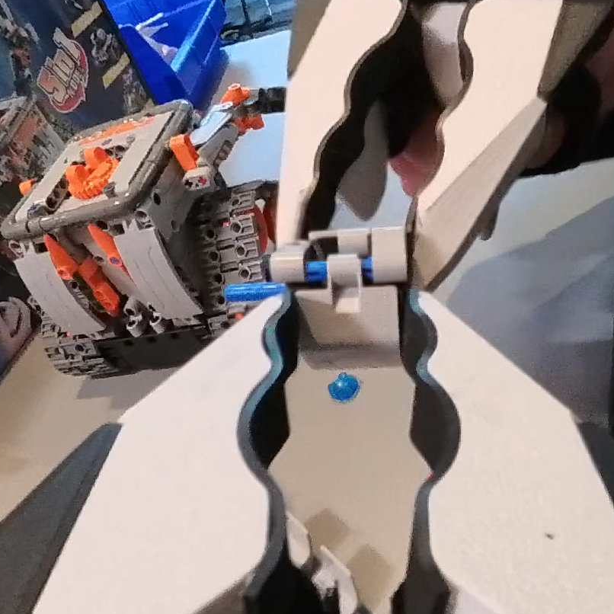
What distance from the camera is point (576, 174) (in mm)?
361

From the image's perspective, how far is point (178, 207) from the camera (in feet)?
1.061

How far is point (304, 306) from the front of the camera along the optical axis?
0.145 m

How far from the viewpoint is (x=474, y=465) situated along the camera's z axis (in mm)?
82

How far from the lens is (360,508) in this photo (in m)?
0.261

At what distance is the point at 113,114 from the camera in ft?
1.801

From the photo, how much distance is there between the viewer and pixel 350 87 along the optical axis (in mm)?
180

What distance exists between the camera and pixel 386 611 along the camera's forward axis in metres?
0.225

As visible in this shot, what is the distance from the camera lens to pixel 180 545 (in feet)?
0.240
